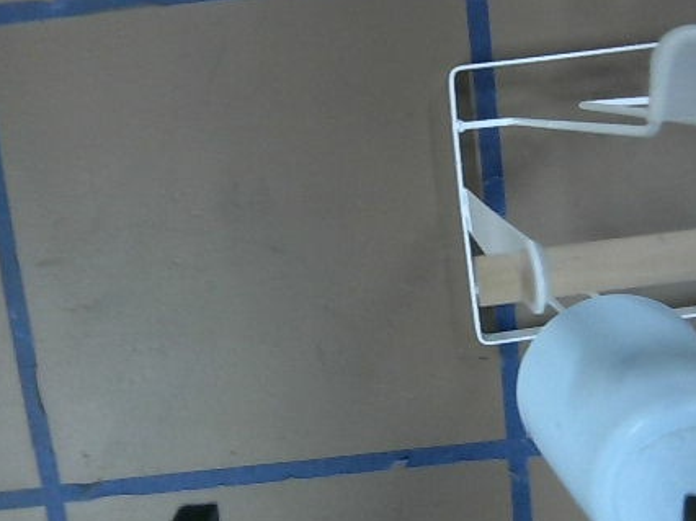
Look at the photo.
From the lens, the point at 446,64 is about 353 mm away.
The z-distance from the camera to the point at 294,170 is 365 mm.
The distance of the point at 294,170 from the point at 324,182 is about 15 mm.
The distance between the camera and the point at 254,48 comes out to 357 mm.
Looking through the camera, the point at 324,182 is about 365 mm away.
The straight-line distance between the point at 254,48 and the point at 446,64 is 91 mm.
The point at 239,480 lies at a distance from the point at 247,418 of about 33 mm.
